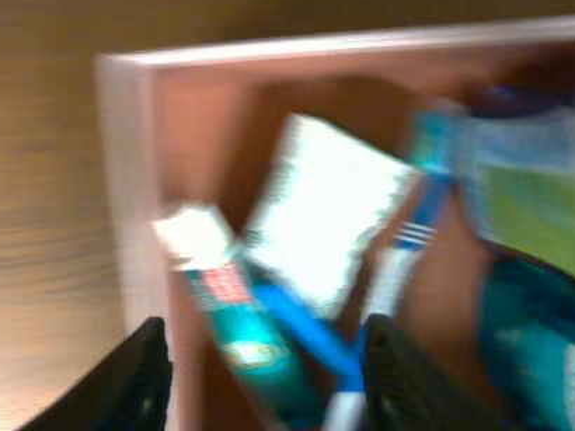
the depth at the container at (195,103)? A rough figure will do.
0.23 m.
Where does the container at (195,103) sit laterally compared with the fingertips? A rough figure will do.
I'd say 0.04 m to the left.
